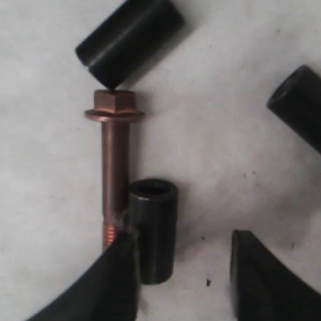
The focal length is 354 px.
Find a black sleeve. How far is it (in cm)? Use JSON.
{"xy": [153, 230], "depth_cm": 12.1}
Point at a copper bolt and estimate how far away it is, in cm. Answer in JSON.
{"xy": [116, 166], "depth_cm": 12.5}
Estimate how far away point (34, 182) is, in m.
0.14
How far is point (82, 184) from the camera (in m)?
0.14
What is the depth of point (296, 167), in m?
0.13
